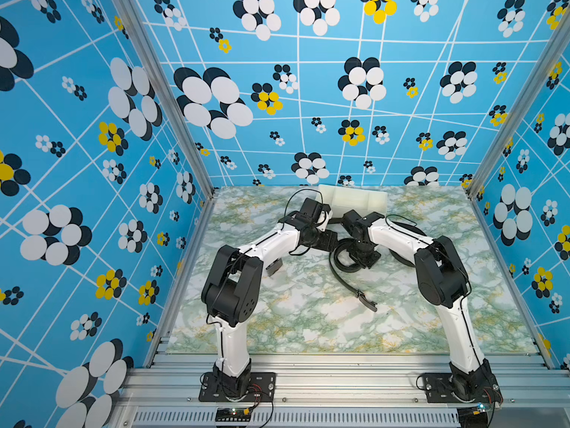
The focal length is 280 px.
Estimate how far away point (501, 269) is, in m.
1.034
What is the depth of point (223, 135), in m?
1.050
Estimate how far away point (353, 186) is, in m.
1.253
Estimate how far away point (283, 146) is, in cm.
108.8
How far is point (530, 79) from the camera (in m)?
0.874
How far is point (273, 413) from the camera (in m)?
0.711
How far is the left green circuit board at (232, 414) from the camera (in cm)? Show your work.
Actual span ≈ 9.4 cm
Endpoints: (215, 414), (250, 414)
Span in the image = 250 − 215 = 35 px
Depth = focal length × actual span ÷ span in the image = 280 × 9.4 ÷ 35 = 75.2 cm
